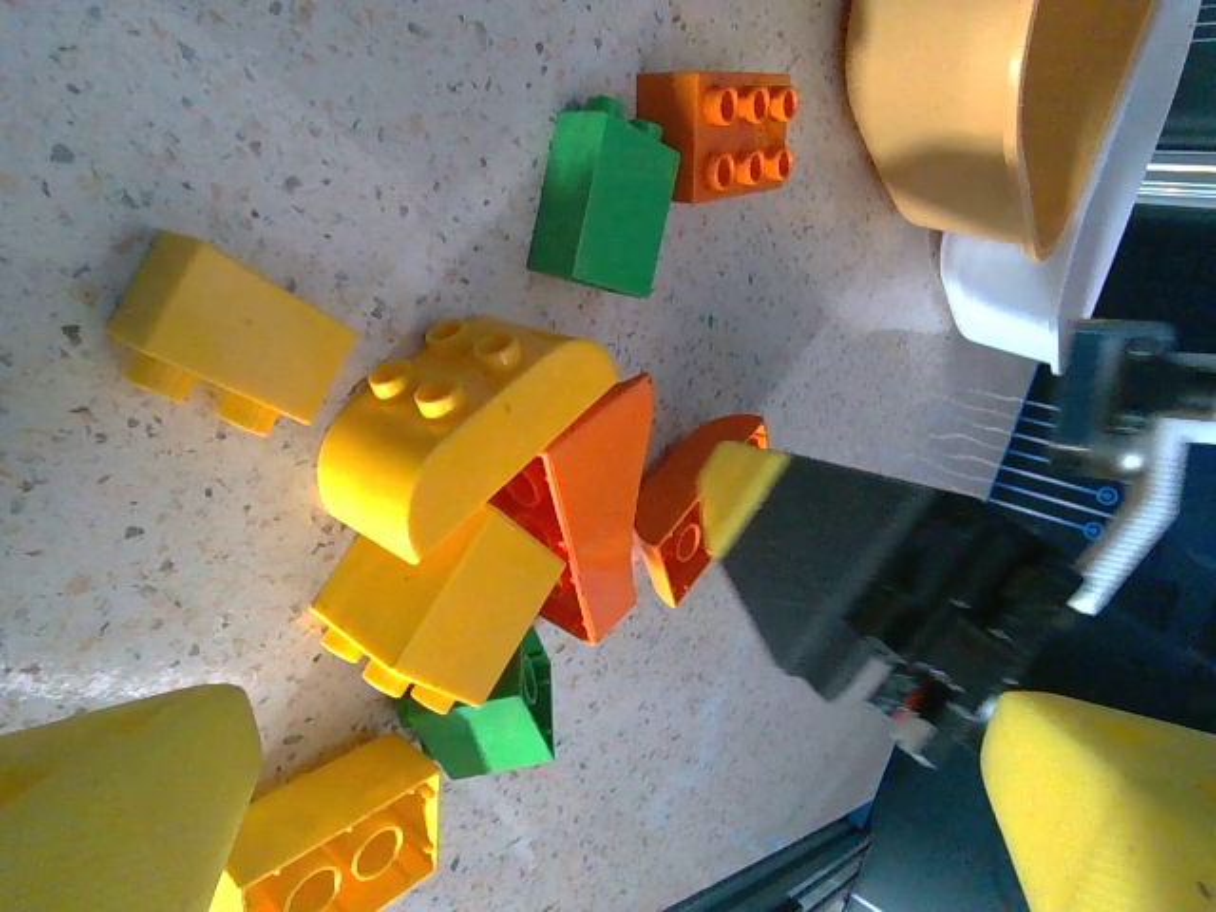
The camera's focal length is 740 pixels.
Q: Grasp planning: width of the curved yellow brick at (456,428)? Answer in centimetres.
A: To grasp the curved yellow brick at (456,428), the gripper must open about 3.3 cm.
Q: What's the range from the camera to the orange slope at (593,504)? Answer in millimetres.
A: From the viewpoint of this photo, the orange slope at (593,504) is 177 mm away.
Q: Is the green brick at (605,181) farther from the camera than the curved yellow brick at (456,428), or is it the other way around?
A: Depth comparison of the green brick at (605,181) and the curved yellow brick at (456,428): the farther is the green brick.
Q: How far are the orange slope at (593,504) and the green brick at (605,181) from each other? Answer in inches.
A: The 3D distance between the orange slope at (593,504) and the green brick at (605,181) comes to 3.0 in.
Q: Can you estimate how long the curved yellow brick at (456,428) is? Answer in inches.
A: Based on the photo, the length of the curved yellow brick at (456,428) is estimated at 2.3 in.
